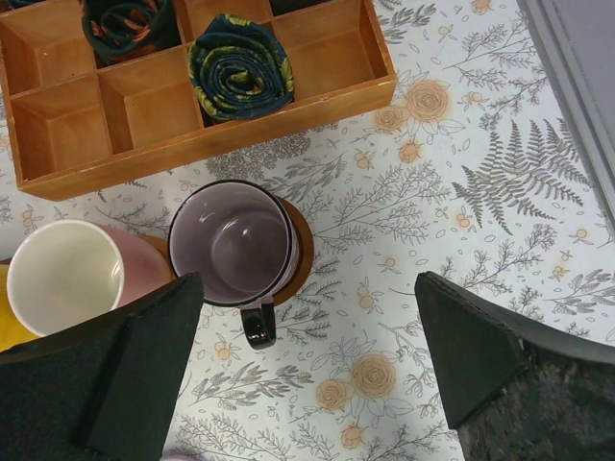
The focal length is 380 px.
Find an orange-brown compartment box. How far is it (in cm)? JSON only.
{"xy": [58, 134], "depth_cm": 37.9}
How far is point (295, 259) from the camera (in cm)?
30.1
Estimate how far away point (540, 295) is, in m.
0.336
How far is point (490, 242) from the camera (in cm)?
34.4
